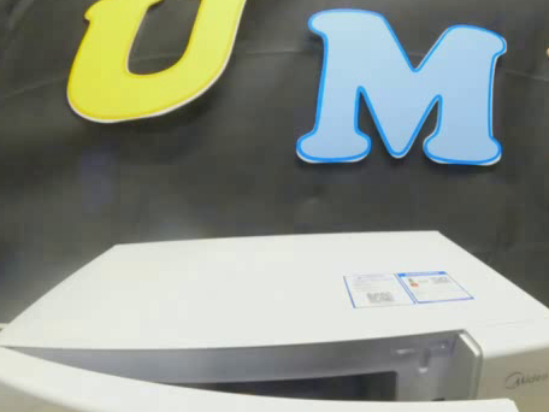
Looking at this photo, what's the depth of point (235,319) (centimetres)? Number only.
24.9

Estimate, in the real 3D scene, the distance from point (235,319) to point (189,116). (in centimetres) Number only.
44.8

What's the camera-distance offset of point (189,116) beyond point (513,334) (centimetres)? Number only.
41.6

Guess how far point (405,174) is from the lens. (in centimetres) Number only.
61.3

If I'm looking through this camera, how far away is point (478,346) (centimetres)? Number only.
18.7

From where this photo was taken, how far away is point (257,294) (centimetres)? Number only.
29.4

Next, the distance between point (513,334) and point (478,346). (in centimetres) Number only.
2.7

